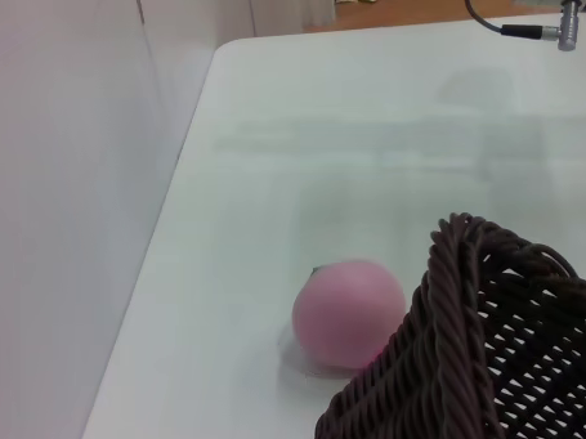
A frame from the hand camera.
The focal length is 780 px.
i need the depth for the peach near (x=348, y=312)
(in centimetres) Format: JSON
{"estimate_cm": 42.6}
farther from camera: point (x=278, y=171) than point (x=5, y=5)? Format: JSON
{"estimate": true}
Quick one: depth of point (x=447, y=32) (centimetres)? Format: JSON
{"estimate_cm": 76.7}
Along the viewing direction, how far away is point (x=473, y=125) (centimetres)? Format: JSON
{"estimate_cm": 63.8}
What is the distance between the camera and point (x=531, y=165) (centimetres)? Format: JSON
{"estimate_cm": 58.7}
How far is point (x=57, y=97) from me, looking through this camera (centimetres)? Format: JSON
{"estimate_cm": 42.7}
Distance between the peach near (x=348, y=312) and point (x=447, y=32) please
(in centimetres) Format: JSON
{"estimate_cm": 42.9}
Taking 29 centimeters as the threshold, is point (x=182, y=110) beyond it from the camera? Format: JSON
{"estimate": true}
